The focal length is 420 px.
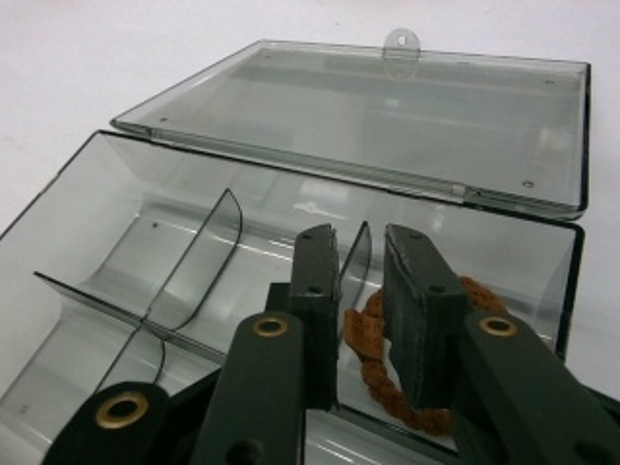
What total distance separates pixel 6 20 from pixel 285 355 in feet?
1.594

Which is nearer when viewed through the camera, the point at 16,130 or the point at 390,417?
the point at 390,417

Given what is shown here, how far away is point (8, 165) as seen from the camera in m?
0.262

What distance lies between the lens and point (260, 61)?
0.262 metres

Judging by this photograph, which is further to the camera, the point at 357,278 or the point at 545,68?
the point at 545,68

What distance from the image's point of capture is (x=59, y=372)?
0.168 meters

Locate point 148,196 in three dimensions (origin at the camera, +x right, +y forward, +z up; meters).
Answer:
(-0.078, 0.207, 0.017)

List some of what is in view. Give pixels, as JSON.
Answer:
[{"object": "brown cord", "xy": [374, 365]}]

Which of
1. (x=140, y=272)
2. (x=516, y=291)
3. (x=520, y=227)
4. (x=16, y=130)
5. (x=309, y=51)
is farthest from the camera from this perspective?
(x=16, y=130)

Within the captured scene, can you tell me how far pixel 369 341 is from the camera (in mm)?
131

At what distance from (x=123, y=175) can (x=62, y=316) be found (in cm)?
6.6

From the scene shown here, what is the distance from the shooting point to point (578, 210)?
111mm

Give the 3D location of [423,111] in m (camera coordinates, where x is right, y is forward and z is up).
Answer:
(0.055, 0.204, 0.059)

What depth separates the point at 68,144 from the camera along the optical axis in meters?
0.259

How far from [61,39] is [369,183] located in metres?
0.341

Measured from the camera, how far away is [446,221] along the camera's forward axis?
13.0 cm

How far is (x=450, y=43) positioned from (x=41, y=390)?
0.255m

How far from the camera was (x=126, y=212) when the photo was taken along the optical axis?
201 millimetres
